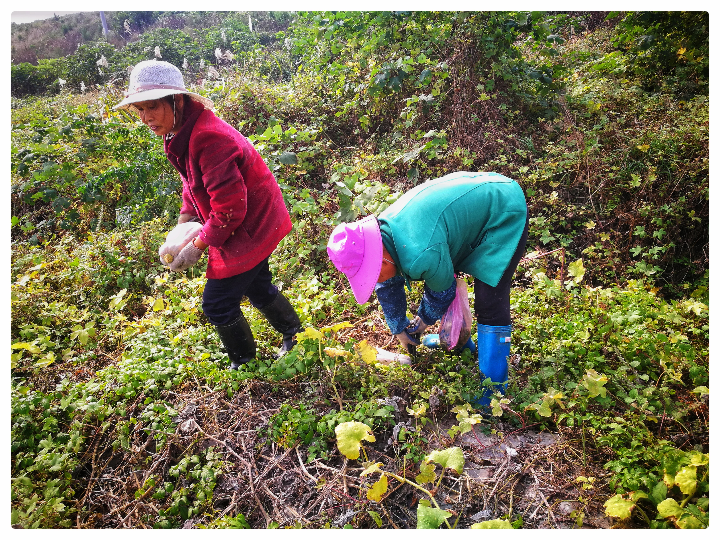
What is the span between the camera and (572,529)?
1507 millimetres

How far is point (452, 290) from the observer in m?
2.09

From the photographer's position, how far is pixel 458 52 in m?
4.10

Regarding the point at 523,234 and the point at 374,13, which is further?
the point at 374,13

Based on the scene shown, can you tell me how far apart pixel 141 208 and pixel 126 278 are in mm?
1051

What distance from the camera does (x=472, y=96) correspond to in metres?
4.11

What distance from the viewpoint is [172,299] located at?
117 inches

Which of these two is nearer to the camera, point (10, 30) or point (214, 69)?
point (10, 30)

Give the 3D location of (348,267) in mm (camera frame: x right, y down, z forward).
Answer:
(-53, -10, 1729)

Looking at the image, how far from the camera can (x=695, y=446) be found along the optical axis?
1.74m

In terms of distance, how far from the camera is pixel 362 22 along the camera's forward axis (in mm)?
4402

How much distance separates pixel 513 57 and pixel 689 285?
112 inches

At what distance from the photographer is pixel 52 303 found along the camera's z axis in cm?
294

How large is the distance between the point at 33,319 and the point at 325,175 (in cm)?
284

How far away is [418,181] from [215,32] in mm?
4464

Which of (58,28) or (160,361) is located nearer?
(160,361)

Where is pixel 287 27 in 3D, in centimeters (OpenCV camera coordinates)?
(-117, -391, 627)

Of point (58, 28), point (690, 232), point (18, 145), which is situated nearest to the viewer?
point (690, 232)

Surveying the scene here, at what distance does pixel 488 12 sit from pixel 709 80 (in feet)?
8.98

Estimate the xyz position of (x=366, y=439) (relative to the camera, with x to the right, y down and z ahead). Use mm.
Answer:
(28, 723, 1661)

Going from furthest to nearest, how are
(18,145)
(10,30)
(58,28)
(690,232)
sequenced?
(58,28) > (18,145) > (690,232) > (10,30)

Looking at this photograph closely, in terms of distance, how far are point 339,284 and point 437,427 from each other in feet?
4.98

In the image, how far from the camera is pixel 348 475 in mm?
1753
